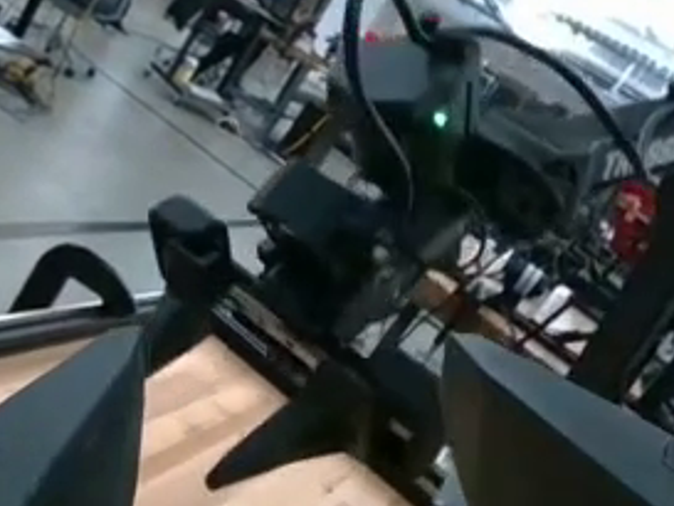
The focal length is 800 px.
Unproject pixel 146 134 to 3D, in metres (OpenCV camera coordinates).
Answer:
(-1.226, -0.760, 5.012)

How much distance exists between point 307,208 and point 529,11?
5.010m

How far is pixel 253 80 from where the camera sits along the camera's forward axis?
559.7 cm

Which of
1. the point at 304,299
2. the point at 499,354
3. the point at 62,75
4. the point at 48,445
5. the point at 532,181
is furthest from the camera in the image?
the point at 62,75

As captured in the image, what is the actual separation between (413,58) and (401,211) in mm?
76

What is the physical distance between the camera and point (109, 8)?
16.948 feet

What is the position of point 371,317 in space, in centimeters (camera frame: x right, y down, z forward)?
(1.6, 3.2, 40.7)

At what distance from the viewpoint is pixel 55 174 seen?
3599 mm

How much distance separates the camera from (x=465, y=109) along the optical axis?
0.402m

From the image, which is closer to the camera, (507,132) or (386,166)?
(386,166)

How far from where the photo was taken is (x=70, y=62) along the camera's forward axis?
503.7 centimetres

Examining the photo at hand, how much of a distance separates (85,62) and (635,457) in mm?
5670

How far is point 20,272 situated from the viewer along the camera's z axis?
2650 mm

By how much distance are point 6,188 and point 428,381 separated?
3.143 m

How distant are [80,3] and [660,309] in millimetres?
4673

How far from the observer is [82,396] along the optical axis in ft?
0.263

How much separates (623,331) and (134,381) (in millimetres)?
644

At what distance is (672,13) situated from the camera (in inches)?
185.80

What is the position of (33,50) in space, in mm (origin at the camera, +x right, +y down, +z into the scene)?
(-1850, -1234, 4649)

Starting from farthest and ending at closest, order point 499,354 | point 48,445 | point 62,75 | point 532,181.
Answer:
point 62,75
point 532,181
point 499,354
point 48,445

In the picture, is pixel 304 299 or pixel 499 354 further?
pixel 304 299

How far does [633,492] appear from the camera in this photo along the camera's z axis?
0.233 ft

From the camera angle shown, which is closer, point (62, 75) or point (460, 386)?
point (460, 386)
